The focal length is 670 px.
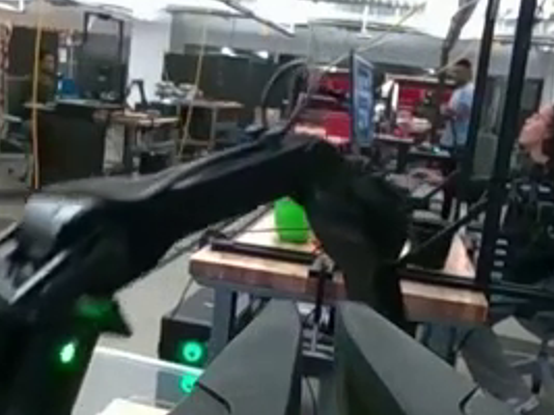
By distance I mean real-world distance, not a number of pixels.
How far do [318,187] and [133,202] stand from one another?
0.513ft

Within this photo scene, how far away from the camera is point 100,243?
1.252 ft

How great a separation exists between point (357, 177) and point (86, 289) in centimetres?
23.3

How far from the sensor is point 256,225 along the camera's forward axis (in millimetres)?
2279

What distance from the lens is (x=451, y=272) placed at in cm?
188.1

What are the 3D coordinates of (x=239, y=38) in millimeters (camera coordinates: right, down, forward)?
(-341, -1520, 6074)

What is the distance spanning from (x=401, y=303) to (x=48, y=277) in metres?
0.34

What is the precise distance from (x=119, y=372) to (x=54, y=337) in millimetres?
352

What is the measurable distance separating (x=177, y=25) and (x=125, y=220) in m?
5.93

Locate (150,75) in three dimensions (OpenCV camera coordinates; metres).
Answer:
(-1.159, -1.200, 6.131)

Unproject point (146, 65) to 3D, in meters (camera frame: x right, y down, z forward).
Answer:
(-1.195, -1.292, 6.119)

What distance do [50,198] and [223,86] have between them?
5.79 meters

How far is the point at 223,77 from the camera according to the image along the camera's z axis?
238.75 inches

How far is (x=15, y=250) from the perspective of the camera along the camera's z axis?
40.1cm

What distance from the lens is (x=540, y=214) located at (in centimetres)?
192.3

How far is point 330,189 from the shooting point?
51.1cm

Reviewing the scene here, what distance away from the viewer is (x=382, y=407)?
0.253ft

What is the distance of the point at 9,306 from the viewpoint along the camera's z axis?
35.4cm
